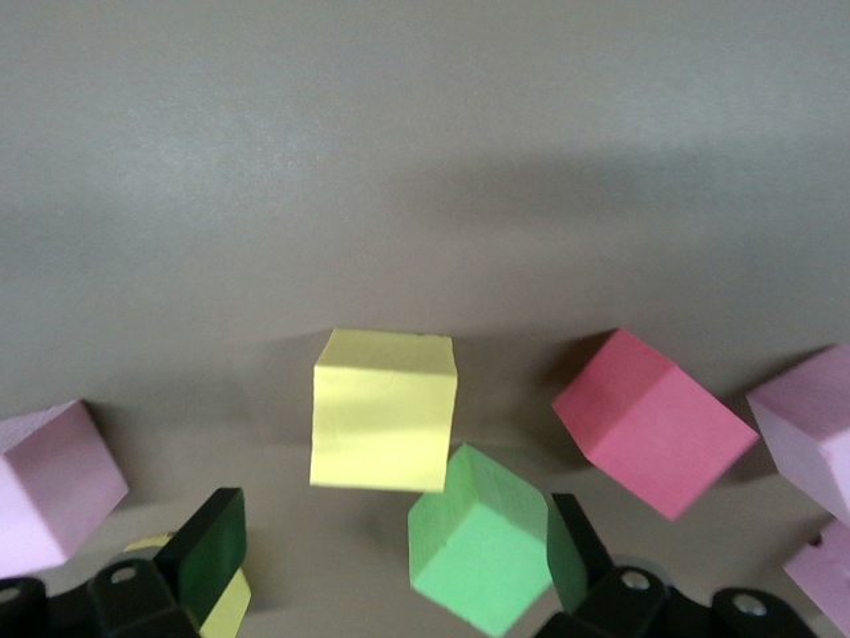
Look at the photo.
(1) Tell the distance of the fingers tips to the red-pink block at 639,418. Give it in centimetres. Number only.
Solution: 13.3
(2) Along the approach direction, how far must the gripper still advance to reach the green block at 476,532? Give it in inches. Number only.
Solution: 3.3
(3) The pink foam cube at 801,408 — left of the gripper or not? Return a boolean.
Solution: False
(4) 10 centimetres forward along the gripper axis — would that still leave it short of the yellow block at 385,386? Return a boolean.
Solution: False
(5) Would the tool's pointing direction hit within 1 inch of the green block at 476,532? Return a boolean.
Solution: False
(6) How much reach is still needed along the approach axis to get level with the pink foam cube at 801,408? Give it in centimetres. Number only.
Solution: 10.9
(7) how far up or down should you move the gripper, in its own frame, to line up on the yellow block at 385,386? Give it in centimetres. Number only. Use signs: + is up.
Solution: 2.9
